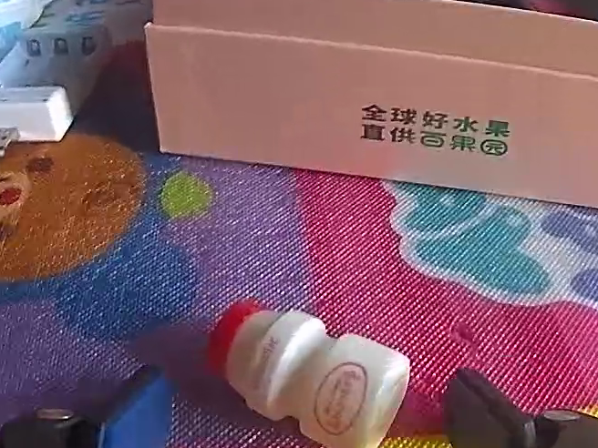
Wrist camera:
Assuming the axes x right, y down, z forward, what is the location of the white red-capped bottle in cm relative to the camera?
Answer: (0.8, 3.5, 14.1)
